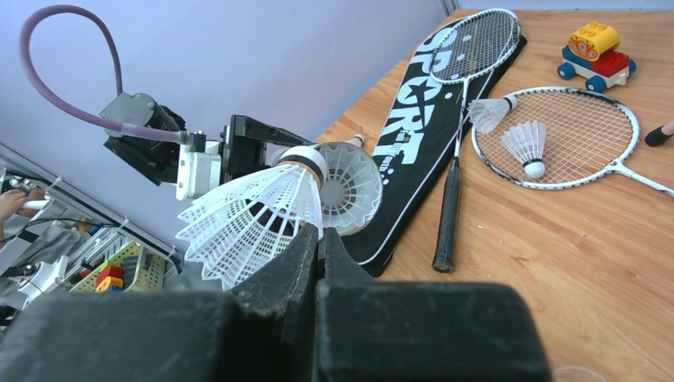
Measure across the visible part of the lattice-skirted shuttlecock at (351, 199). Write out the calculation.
Physical size: about 6.3 cm
Endpoints: (346, 141), (355, 231)
Apparent size = sqrt((355 - 346)^2 + (231 - 141)^2) = 90 px
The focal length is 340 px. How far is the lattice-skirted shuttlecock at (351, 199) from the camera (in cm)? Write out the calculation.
Distance from the camera = focal length * physical size / apparent size = 340 * 6.3 / 90 = 23.8 cm
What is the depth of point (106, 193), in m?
0.757
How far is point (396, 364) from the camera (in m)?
0.030
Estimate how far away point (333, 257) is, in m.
0.100
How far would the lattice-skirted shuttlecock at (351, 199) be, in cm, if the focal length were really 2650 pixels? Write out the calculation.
Distance from the camera = focal length * physical size / apparent size = 2650 * 6.3 / 90 = 185.5 cm
